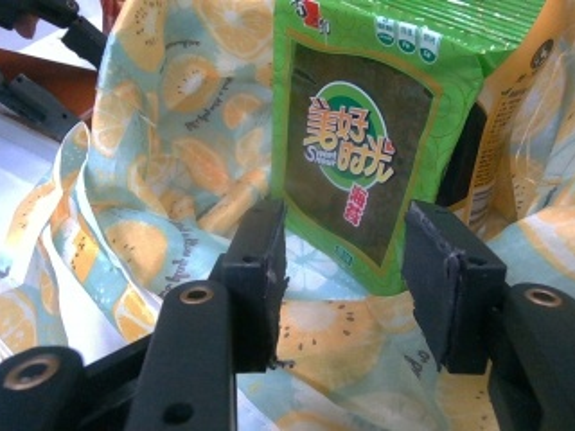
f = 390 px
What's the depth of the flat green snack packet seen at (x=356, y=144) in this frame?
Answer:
177 mm
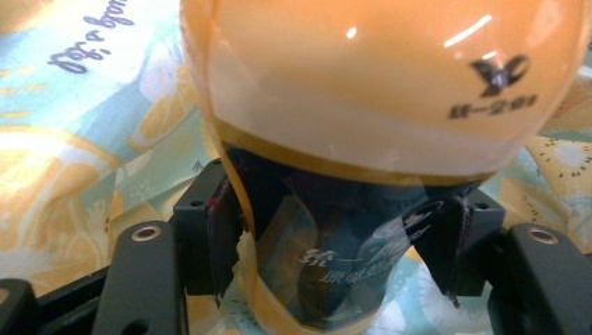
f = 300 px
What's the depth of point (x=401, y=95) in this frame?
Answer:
48 mm
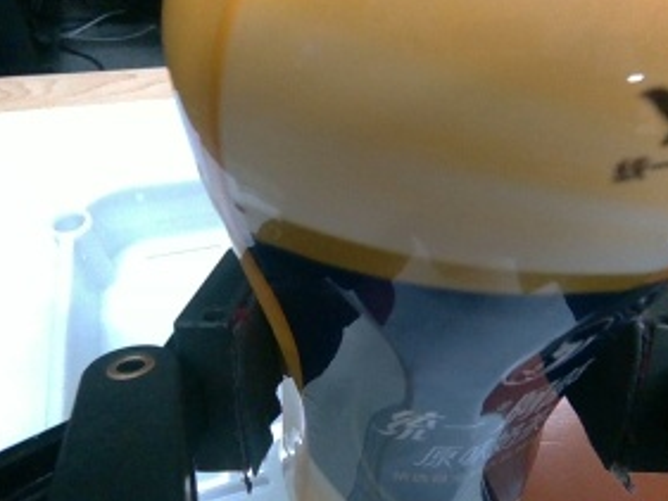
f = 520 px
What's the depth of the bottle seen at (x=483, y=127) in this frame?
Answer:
47 mm
